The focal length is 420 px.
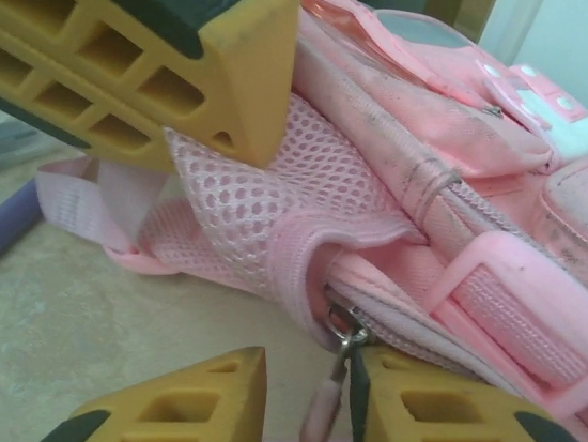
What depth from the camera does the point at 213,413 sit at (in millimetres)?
66

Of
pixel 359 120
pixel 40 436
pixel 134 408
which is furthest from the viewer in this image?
pixel 40 436

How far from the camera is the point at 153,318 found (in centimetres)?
19.2

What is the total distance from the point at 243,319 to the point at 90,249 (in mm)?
88

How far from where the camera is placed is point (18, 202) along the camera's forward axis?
0.22 metres

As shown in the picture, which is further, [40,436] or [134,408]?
[40,436]

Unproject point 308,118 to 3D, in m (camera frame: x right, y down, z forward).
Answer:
(0.004, -0.026, 0.105)

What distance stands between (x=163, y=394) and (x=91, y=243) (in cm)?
17.0

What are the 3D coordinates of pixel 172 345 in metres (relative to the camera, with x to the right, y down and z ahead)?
(-0.052, 0.054, 0.183)

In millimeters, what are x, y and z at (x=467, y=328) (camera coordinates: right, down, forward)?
(35, 22, 83)

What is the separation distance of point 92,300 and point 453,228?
0.17m

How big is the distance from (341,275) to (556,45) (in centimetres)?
57.5

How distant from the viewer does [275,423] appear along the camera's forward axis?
0.538ft

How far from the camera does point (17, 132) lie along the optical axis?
261 mm

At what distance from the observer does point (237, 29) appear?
0.06 meters

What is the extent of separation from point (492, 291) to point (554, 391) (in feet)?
0.07

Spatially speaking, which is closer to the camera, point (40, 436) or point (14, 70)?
point (14, 70)

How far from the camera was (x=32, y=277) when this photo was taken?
0.20 m

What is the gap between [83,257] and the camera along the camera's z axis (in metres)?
0.21

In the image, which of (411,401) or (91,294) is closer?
(411,401)

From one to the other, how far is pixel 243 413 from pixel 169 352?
0.13 meters

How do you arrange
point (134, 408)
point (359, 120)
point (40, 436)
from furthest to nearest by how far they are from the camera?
point (40, 436) > point (359, 120) > point (134, 408)

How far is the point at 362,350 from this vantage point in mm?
86
